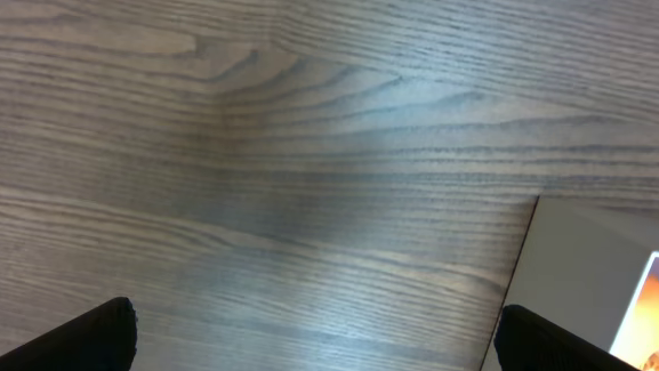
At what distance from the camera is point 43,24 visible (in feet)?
0.749

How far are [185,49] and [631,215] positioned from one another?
0.313 metres

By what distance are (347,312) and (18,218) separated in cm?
24.8

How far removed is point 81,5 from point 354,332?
0.947 feet

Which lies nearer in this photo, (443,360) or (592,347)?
(592,347)

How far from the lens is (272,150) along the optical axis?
0.247 metres

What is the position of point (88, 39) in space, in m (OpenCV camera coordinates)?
(-0.154, -0.093, 0.230)

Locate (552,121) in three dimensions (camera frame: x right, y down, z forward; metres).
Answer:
(0.145, -0.042, 0.244)

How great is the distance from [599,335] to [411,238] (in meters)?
0.114

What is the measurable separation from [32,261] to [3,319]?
0.188ft

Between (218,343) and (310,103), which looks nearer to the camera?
(310,103)

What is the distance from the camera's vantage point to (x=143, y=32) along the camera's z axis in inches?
9.04

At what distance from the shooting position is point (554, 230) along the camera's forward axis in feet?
0.766

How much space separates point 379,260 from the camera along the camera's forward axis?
26.6cm

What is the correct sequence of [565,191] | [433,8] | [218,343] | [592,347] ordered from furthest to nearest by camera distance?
[218,343] > [565,191] > [433,8] > [592,347]

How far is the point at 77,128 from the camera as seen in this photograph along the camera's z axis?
243 millimetres

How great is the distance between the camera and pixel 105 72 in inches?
9.26

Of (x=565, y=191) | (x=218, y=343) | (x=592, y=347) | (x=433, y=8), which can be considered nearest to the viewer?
(x=592, y=347)

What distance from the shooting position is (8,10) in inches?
8.90

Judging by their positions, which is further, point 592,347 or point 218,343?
point 218,343

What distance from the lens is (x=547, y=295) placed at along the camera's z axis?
0.228 m

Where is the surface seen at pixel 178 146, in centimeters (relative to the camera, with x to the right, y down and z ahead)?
(-10.1, -2.6, 24.6)

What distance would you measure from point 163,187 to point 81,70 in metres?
0.091
